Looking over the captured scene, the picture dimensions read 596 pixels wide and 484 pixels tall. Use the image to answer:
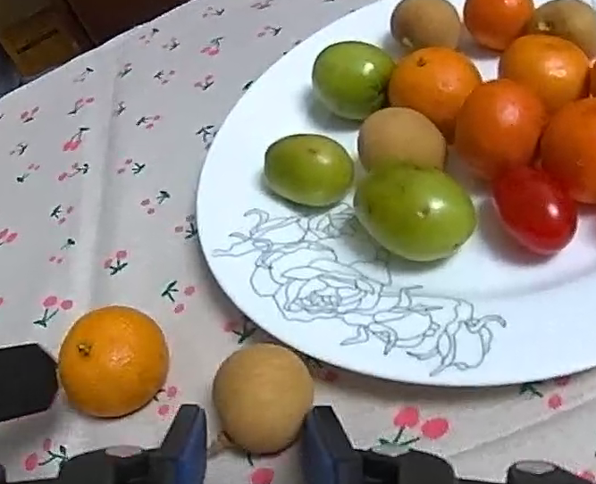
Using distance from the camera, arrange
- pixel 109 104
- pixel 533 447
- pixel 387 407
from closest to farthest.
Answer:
1. pixel 533 447
2. pixel 387 407
3. pixel 109 104

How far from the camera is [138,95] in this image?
33.3cm

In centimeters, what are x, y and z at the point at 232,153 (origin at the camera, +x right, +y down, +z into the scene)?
(-2.5, -3.4, 25.1)

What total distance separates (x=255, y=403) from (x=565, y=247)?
98 millimetres

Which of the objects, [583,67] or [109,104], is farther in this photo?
[109,104]

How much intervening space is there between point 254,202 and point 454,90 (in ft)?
0.255

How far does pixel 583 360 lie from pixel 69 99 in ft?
1.040

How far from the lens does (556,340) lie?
0.499ft

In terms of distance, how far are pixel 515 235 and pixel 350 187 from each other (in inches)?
2.36

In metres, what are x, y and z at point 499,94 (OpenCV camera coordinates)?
(0.061, -0.045, 0.192)

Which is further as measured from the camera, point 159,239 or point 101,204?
point 101,204

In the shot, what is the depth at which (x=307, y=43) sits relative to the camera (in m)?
0.285

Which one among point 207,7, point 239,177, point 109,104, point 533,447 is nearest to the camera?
point 533,447

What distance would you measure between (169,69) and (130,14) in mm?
144

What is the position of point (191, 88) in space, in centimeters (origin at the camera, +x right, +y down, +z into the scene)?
(-5.2, -7.6, 32.2)

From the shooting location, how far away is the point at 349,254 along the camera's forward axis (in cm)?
20.6

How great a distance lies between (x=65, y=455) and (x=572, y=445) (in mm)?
149

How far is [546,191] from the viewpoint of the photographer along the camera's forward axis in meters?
0.173

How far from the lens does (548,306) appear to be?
162 millimetres

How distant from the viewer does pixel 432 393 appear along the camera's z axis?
16.8cm

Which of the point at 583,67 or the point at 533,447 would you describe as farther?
the point at 583,67

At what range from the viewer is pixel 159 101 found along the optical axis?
323mm

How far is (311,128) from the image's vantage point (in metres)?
0.255
